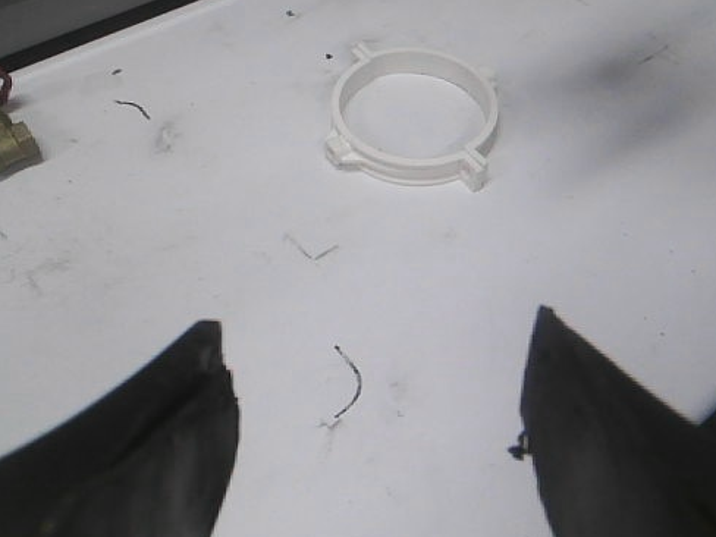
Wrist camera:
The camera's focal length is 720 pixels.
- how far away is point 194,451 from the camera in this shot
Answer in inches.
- about 3.9 inches
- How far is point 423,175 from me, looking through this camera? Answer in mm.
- about 471 millimeters
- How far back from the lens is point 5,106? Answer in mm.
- about 520 millimeters
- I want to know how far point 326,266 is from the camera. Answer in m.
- about 0.440 meters
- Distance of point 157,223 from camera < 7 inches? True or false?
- false
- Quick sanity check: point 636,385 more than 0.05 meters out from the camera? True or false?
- true
